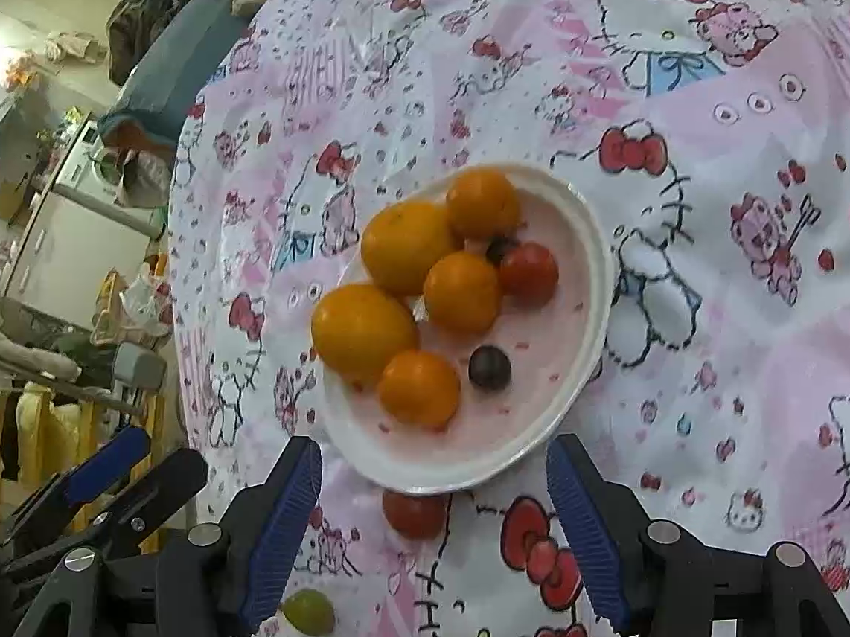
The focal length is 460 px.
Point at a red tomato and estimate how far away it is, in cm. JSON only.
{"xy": [528, 274], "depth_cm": 22.8}
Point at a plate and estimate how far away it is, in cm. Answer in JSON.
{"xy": [553, 344], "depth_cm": 22.6}
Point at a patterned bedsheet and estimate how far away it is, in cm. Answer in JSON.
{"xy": [776, 52], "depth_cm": 16.6}
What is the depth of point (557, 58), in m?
0.276
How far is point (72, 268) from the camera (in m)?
1.897
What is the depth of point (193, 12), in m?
0.570
